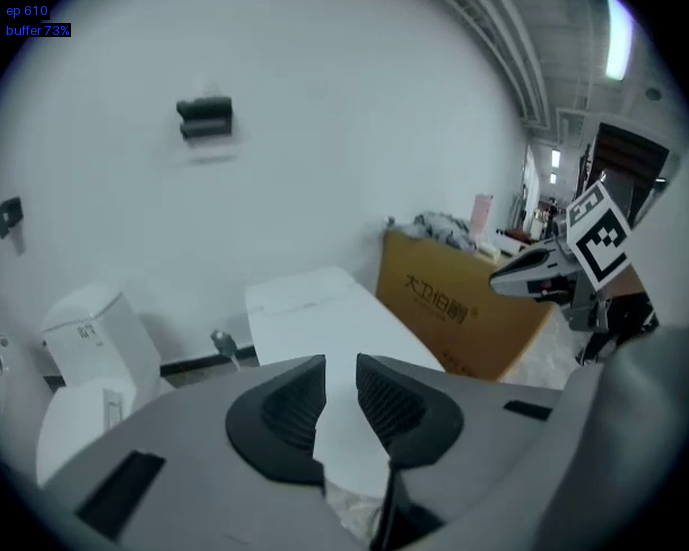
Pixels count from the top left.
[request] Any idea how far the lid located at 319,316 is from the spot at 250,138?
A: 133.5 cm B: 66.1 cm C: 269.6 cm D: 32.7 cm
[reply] B
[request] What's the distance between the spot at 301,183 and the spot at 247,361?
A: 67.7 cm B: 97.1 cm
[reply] B
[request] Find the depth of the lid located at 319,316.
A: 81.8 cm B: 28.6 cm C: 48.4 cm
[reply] C
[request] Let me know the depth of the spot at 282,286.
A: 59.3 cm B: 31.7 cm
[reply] A
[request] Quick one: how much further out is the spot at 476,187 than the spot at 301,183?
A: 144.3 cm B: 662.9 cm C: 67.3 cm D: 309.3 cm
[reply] C
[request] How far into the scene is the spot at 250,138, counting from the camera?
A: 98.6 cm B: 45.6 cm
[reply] B
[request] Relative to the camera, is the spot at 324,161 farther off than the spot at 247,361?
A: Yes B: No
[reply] B
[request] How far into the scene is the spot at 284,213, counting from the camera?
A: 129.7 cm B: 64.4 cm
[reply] B
